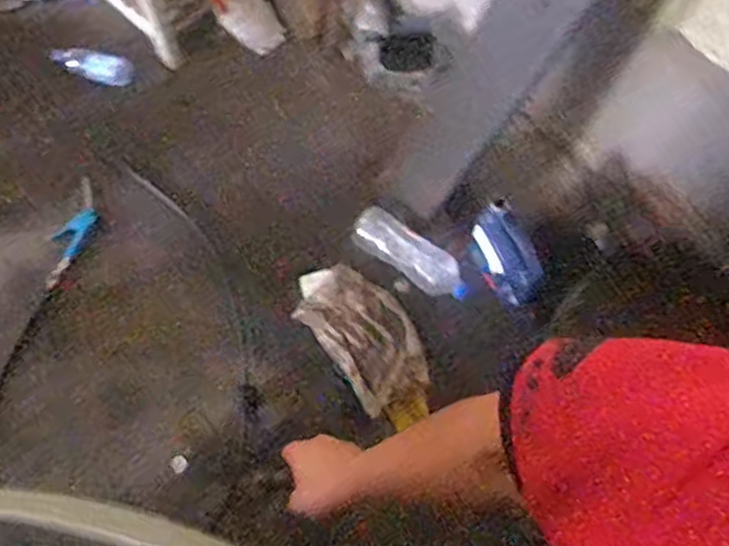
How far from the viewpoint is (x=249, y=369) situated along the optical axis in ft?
5.382

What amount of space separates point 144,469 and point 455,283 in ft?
2.641

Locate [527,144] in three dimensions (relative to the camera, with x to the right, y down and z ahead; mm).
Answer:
(401, -315, 1757)

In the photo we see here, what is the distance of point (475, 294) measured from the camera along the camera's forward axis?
66.11 inches

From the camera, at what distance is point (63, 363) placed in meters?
1.680

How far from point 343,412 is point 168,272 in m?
0.550

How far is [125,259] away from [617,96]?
47.68 inches

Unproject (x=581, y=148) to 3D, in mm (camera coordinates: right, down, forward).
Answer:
(515, -295, 1699)

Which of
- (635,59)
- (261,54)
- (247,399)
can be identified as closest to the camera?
(635,59)

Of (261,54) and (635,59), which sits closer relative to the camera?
(635,59)

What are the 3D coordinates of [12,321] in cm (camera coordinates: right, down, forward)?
(-86.1, 11.8, 174.9)

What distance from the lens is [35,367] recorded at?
1.680 meters

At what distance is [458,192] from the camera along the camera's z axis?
170.0cm

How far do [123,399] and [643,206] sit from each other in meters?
1.296

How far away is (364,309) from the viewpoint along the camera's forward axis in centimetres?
165.9

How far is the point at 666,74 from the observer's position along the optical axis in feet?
4.784

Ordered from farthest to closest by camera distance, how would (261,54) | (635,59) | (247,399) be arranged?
(261,54), (247,399), (635,59)

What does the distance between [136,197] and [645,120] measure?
1255 mm

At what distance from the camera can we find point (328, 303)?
164.6 centimetres

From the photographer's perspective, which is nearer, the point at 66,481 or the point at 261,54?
the point at 66,481

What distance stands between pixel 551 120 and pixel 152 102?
1037 millimetres

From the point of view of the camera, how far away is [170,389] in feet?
5.332
